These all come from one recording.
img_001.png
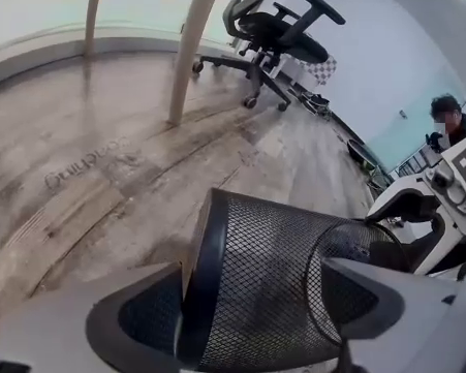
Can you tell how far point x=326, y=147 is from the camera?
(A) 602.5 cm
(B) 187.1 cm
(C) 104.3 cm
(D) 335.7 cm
(C)
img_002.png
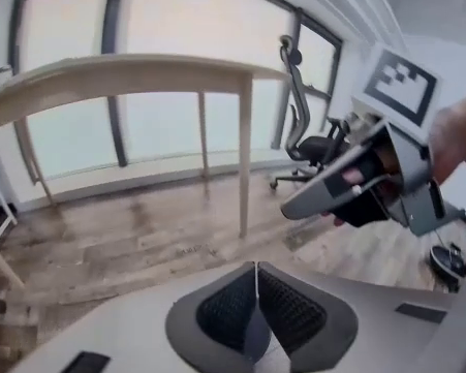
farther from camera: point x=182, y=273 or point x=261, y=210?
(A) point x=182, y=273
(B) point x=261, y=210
(B)
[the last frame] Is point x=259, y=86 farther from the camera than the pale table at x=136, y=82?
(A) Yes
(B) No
(A)
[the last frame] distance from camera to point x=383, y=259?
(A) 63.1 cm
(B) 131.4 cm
(A)
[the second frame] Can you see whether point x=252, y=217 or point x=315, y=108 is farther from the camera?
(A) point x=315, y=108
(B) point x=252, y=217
(A)
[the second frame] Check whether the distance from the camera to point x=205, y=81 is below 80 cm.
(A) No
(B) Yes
(B)
